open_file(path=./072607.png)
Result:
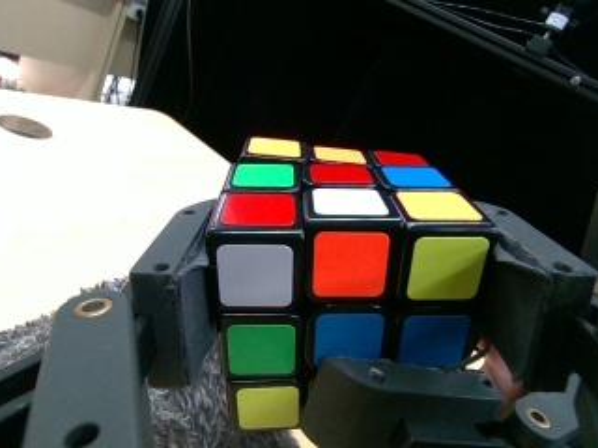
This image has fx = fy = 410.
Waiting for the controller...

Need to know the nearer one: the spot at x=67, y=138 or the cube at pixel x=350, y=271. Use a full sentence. Of the spot at x=67, y=138 and the cube at pixel x=350, y=271, the one in front from the camera's view is the cube at pixel x=350, y=271.
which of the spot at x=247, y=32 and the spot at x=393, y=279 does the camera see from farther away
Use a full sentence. Seen from the camera, of the spot at x=247, y=32 and the spot at x=393, y=279 the further one is the spot at x=247, y=32.
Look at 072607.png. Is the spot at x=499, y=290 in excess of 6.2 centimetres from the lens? yes
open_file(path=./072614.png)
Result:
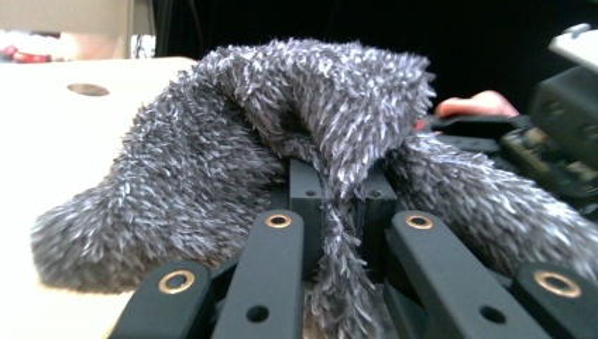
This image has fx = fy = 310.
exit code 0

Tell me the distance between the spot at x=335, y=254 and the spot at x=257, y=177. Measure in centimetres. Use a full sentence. The distance from the spot at x=335, y=254 to the spot at x=257, y=177 is 4.0 centimetres.
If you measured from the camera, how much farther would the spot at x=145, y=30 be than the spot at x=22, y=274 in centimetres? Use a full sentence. How much farther the spot at x=145, y=30 is than the spot at x=22, y=274 from the camera: 153.9 centimetres.
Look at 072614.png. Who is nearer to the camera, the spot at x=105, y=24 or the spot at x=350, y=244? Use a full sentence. Weighing the spot at x=105, y=24 against the spot at x=350, y=244 for camera distance, the nearer is the spot at x=350, y=244.
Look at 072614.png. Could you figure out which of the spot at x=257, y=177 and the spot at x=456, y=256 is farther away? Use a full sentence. Measured from the camera, the farther of the spot at x=257, y=177 and the spot at x=456, y=256 is the spot at x=257, y=177.
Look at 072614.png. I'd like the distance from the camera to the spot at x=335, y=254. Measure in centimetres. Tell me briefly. The spot at x=335, y=254 is at a depth of 8.2 centimetres.
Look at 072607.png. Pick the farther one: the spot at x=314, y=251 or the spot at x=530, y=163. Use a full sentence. Between the spot at x=314, y=251 and the spot at x=530, y=163, the object deeper in the scene is the spot at x=530, y=163.
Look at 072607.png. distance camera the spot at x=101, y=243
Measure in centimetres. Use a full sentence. From where the picture was taken, the spot at x=101, y=243 is about 30.9 centimetres away.
